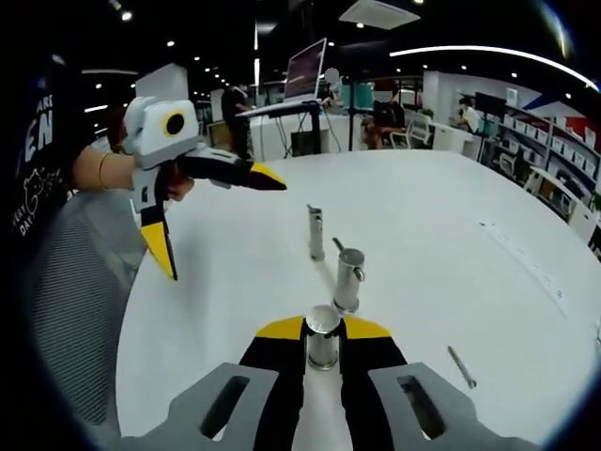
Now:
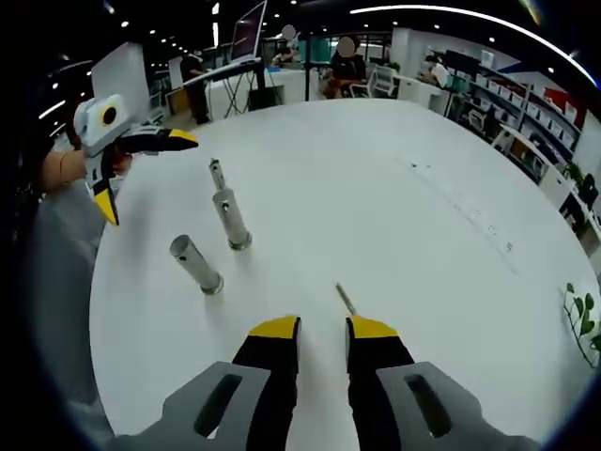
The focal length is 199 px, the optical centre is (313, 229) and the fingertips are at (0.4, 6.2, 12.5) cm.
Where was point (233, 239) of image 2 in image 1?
[340, 301]
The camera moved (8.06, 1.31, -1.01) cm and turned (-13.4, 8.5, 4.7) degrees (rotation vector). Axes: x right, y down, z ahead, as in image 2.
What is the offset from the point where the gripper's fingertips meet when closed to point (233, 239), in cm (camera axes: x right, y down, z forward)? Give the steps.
Same point in image 1: (340, 301)
Lens distortion: too large to triangulate
Estimated depth: about 18.8 cm
Right of the camera: about -8.0 cm
Down from the camera: about 1.0 cm
From the fingertips = (right, down, depth) - fingertips = (-8.0, 1.0, 18.8) - (0.4, 6.2, 12.5) = (-8.4, -5.2, 6.3) cm
Is that point where the fingertips would close? no
